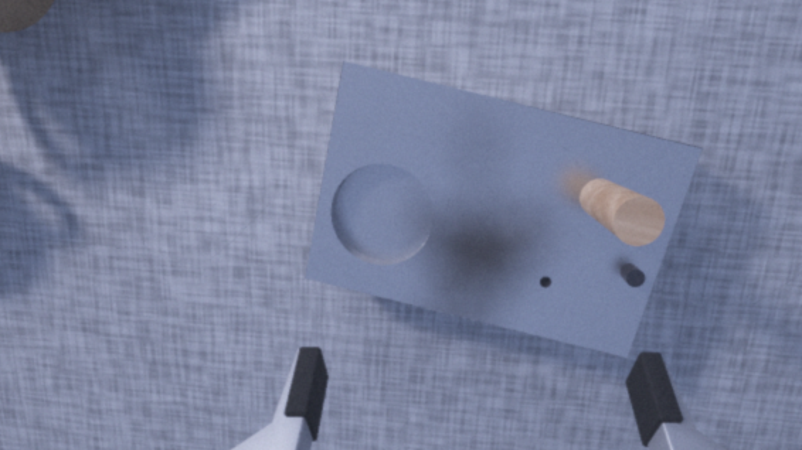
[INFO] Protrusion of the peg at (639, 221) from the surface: 2.5in
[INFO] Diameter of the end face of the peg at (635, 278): 0.4in
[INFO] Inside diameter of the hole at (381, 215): 2.1in
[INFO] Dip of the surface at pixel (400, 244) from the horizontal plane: 0 degrees
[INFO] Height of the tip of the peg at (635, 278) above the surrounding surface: 0.5in
